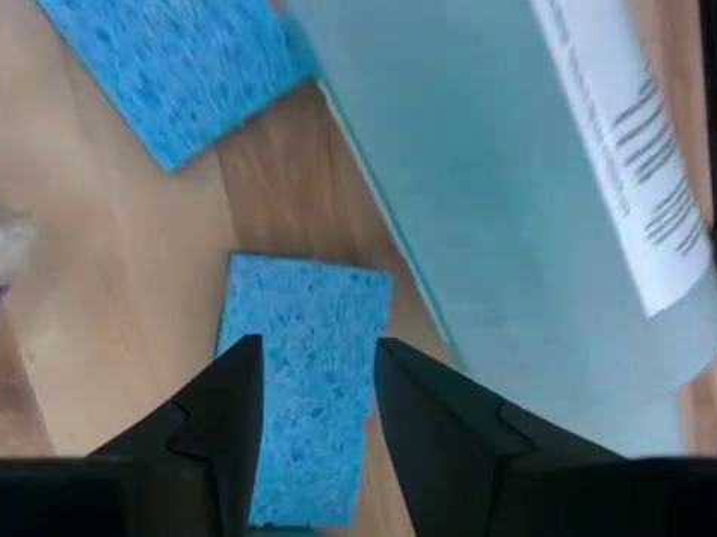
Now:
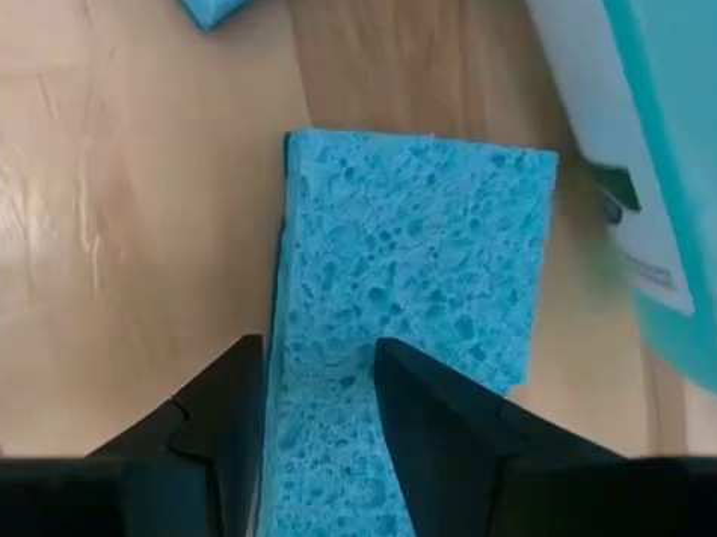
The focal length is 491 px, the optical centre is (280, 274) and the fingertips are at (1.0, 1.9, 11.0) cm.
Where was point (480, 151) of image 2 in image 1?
[342, 271]
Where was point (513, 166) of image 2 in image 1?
[364, 281]
